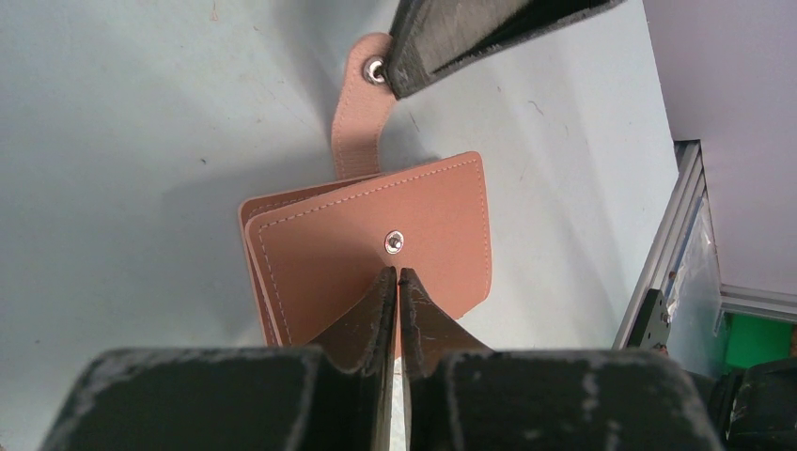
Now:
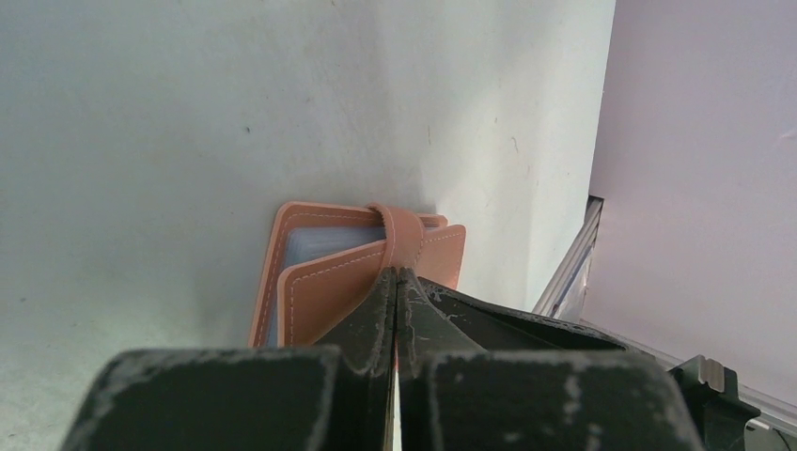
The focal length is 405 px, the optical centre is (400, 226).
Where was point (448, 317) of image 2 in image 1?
moved
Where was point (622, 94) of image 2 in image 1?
[677, 17]
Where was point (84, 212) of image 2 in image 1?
[63, 263]
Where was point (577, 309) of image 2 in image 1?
[710, 273]
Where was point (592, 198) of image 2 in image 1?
[683, 143]
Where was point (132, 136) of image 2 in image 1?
[88, 191]
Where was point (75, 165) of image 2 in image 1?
[44, 225]
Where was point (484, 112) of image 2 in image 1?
[479, 83]
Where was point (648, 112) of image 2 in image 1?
[718, 24]
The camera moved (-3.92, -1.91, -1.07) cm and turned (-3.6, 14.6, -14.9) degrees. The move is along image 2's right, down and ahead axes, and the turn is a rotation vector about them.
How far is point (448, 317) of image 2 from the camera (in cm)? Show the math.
Same point in image 1: it moved, so can't triangulate
Depth by eye ~ 15.1 cm
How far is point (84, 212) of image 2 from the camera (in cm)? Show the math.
Same point in image 1: (63, 263)
Lens distortion: small
With the camera's turn undone = (63, 263) rotated by (3.6, -14.6, 14.9) degrees = (-160, 113)
Disparity in x = -160 - 84 = -244 px
Pixels from centre = -160 - 400 = -560 px
Depth = (focal length * move right - pixels from centre * move ahead) / disparity = (405 * (-3.92) - (-560) * (-1.07)) / (-244) = (-1587.6 - 599.2) / (-244) = -2186.8 / (-244) = 9.0 cm
